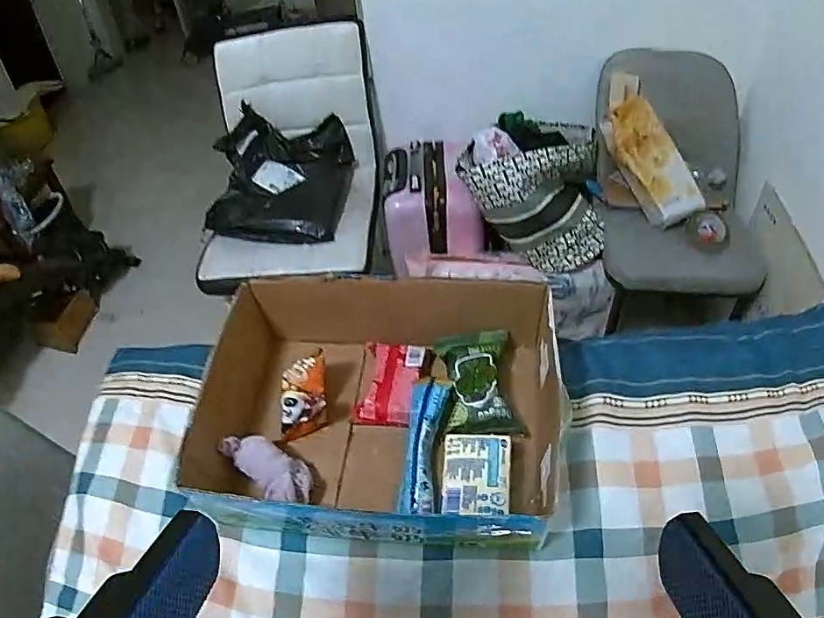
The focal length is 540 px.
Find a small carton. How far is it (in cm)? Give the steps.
Position in the image: (477, 473)
Endpoints: (439, 474), (509, 476)
Span in pixels = √((509 - 439)² + (476 - 474)²) = 70 px
True span ≈ 6.4 cm
Depth = focal length × true span / span in pixels = 540 × 6.4 / 70 = 49.4 cm
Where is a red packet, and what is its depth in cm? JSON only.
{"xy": [394, 372], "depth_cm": 58.5}
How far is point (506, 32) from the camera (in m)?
1.10
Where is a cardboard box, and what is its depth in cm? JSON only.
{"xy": [218, 372], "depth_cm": 52.5}
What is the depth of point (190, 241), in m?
1.98
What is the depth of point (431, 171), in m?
1.25
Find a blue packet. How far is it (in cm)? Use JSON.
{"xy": [424, 447], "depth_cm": 52.6}
